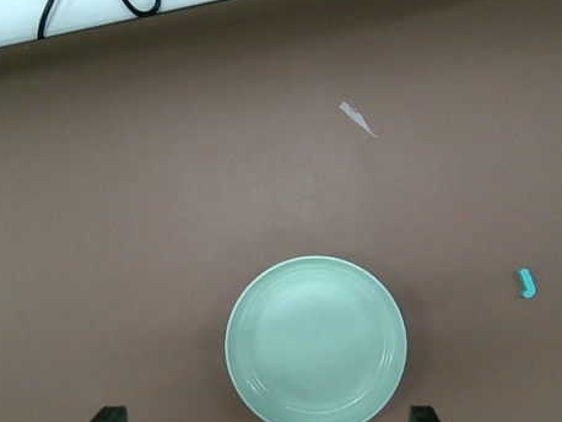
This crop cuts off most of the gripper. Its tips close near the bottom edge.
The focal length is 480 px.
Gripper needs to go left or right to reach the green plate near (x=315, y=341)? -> The green plate near (x=315, y=341)? right.
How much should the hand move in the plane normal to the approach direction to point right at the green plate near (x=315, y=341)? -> It's 2.8 cm to the right and 8.9 cm down in the gripper's frame.
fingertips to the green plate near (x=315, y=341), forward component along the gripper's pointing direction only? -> Still 36.9 cm.
